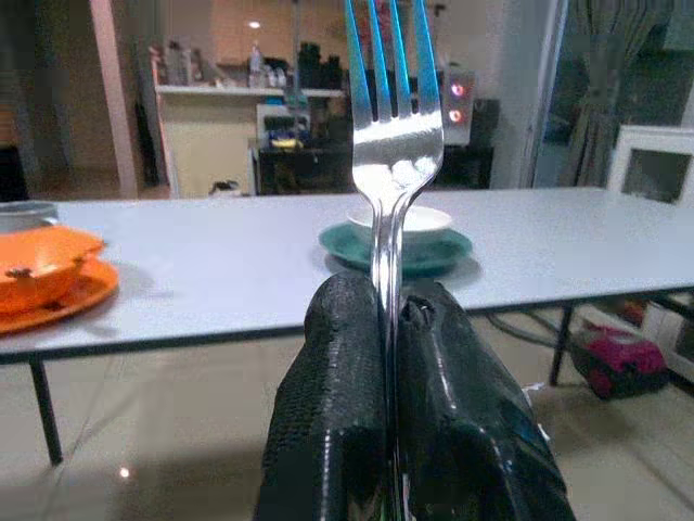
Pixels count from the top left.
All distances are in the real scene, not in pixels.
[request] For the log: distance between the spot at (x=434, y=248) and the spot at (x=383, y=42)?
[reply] approximately 50.2 centimetres
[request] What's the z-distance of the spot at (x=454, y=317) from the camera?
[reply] approximately 7.5 centimetres
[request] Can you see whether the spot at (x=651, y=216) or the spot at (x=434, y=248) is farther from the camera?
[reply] the spot at (x=651, y=216)
